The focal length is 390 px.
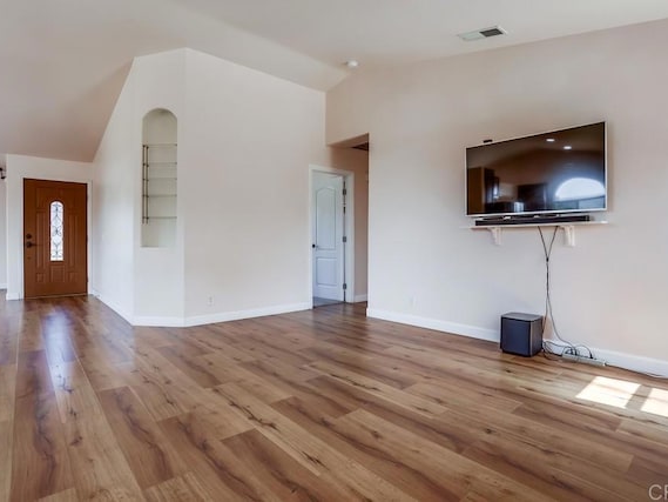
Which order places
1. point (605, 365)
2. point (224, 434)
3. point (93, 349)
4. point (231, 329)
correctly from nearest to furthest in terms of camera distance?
point (224, 434), point (605, 365), point (93, 349), point (231, 329)

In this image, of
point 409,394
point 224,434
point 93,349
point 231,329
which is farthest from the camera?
point 231,329

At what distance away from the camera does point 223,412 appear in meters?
2.45

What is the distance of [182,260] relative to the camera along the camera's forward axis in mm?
4802

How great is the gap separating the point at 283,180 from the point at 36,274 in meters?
5.67

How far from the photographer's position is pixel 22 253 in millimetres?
7630

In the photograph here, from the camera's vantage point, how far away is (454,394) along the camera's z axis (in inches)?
106

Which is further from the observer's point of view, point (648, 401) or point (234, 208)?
point (234, 208)

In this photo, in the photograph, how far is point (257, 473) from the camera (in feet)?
5.92

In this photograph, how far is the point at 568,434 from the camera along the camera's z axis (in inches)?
83.5

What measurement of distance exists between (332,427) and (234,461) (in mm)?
578

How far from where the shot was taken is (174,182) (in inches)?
197

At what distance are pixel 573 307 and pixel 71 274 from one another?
884cm

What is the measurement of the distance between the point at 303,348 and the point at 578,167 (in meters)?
2.99

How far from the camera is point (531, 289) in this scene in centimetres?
375

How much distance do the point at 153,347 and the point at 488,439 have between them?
3223 millimetres

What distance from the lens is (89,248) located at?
820 centimetres

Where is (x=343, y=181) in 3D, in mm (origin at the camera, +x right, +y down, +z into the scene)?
(169, -1200, 6693)

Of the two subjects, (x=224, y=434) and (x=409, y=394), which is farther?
(x=409, y=394)

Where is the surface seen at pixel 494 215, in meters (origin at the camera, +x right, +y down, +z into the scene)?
(1.64, -0.36, 3.88)

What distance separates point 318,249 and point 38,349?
4374 mm

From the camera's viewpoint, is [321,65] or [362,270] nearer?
[321,65]

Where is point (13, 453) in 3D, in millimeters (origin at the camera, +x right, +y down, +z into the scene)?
(-1617, 1020, 2008)
